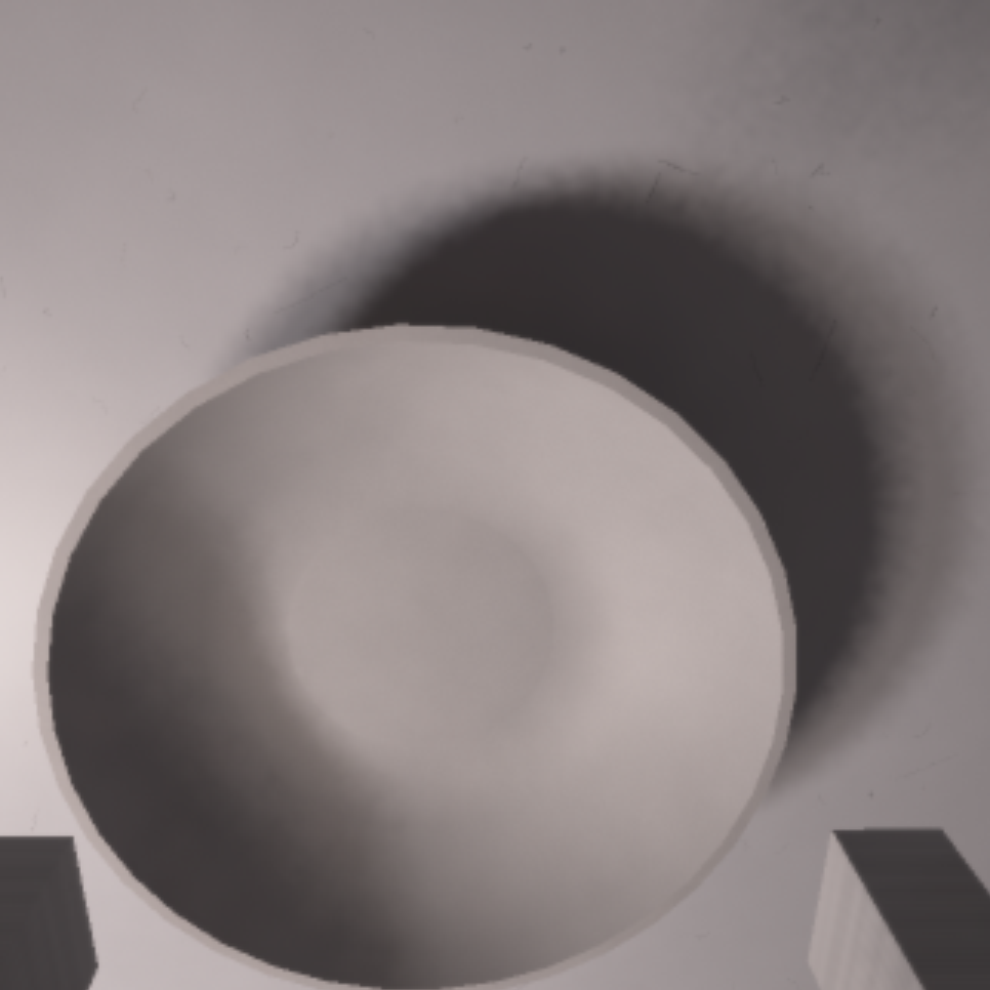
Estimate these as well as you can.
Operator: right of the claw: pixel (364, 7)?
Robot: no
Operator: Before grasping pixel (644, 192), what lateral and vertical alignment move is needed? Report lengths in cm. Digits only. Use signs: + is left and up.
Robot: (-4.2, 6.2)
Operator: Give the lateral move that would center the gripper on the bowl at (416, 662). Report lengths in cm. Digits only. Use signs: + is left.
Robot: 0.9
